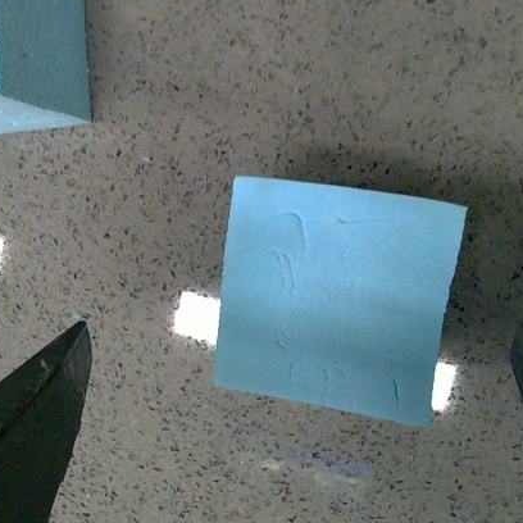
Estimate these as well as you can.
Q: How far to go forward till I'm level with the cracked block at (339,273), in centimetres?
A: 2.3 centimetres
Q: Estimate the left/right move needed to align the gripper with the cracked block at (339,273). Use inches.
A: Right 0.5 inches
